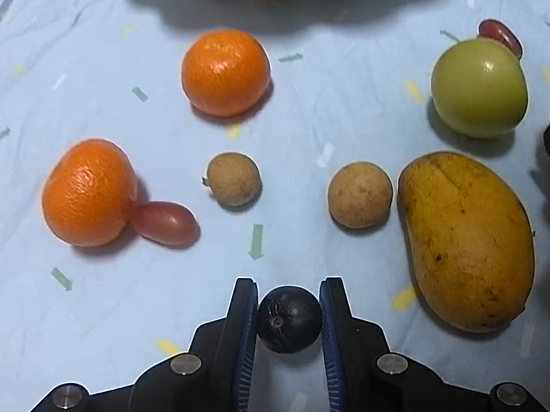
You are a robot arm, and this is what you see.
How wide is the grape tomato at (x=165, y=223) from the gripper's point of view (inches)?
0.7 in.
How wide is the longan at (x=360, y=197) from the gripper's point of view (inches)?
1.0 in.
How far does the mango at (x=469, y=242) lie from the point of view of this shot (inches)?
4.7 in.
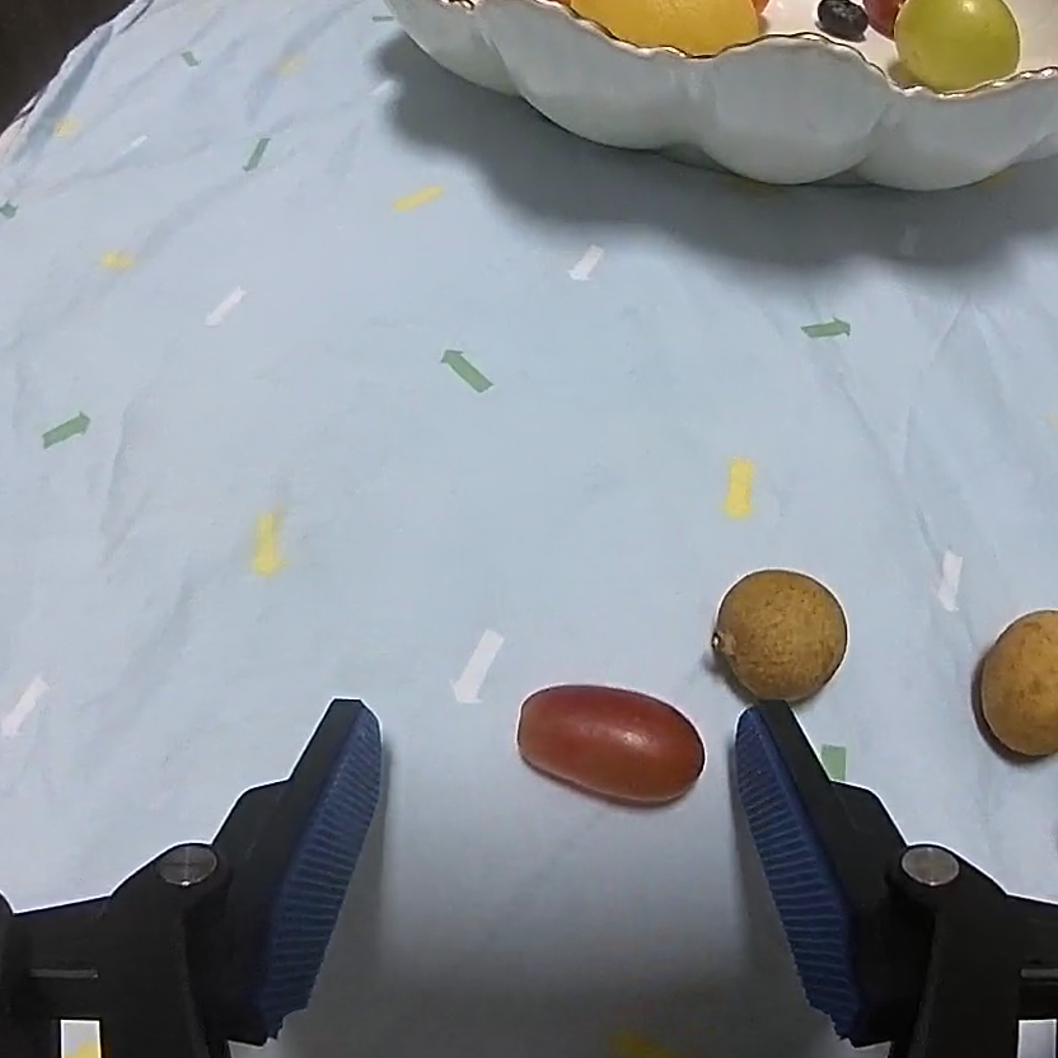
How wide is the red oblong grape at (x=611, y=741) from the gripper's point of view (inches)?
0.7 in.
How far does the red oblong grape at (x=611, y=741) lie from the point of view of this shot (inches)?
4.7 in.
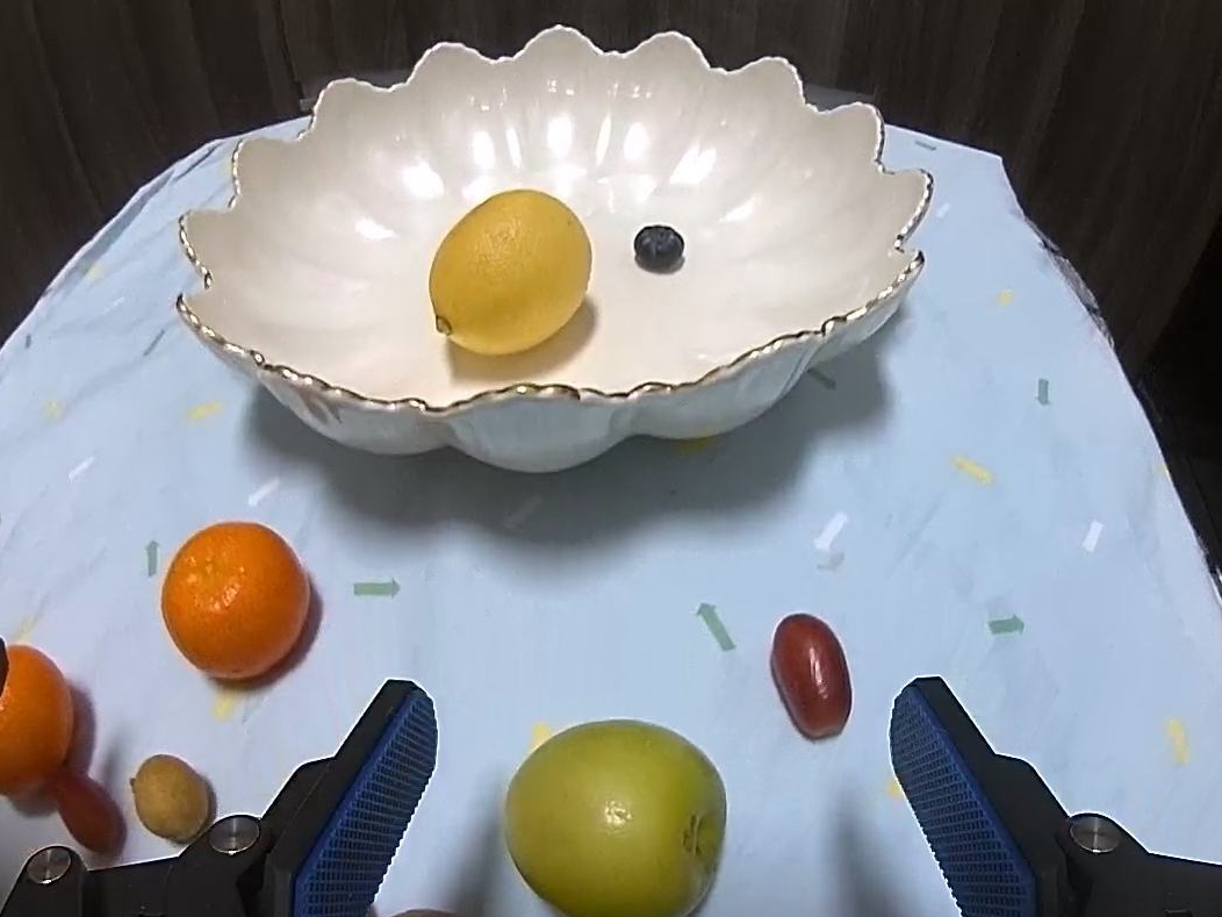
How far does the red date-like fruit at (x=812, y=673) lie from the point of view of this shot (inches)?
6.9 in.
